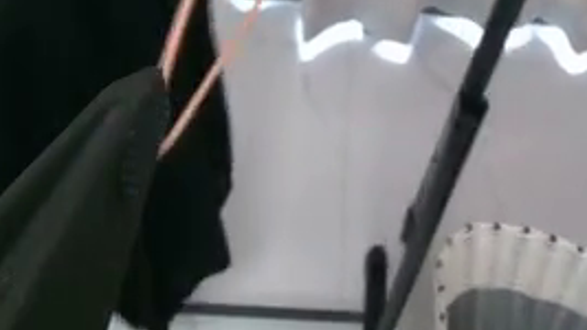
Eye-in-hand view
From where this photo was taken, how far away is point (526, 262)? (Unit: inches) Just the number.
34.7
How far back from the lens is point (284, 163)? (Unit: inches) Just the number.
53.5
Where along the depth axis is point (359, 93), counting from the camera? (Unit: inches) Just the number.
56.5
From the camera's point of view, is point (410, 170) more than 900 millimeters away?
yes
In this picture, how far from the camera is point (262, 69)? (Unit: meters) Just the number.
1.451
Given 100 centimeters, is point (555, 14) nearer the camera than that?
no
